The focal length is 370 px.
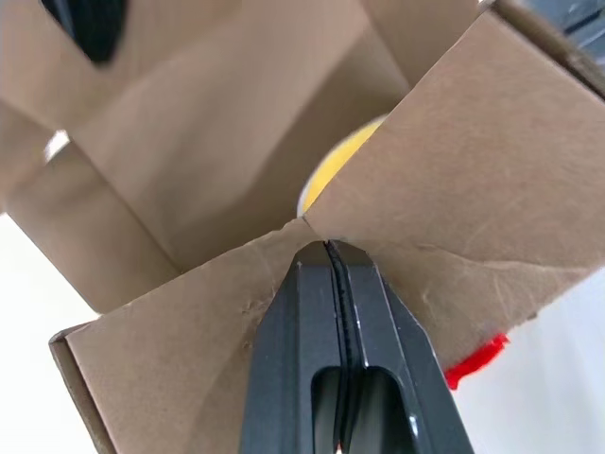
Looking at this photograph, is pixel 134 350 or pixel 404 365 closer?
pixel 404 365

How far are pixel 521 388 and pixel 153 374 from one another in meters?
0.11

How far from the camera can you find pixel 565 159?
8.3 centimetres

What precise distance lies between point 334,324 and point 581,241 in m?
0.06

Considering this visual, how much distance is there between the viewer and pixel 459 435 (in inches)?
2.12

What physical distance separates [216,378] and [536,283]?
0.264 feet

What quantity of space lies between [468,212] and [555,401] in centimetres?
7.3

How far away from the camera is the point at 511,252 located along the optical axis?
0.09 m

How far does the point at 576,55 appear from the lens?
8.1cm

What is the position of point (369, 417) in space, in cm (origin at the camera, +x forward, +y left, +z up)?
(6.2, -1.1, -3.2)

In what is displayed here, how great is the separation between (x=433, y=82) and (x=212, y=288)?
7.7 centimetres

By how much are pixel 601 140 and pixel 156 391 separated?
4.70 inches

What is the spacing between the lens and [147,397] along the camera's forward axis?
93 mm

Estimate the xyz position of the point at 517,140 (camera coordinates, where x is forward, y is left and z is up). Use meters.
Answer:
(0.086, -0.050, 0.021)

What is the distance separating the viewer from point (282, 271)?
3.92 inches

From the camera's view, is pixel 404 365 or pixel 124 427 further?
pixel 124 427

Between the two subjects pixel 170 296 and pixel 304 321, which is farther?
pixel 170 296

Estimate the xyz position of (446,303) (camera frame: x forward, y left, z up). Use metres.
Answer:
(0.091, -0.035, -0.018)

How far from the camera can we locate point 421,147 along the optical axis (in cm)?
9.4

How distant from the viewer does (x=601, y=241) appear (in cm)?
8.3

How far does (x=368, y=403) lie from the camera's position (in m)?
0.06
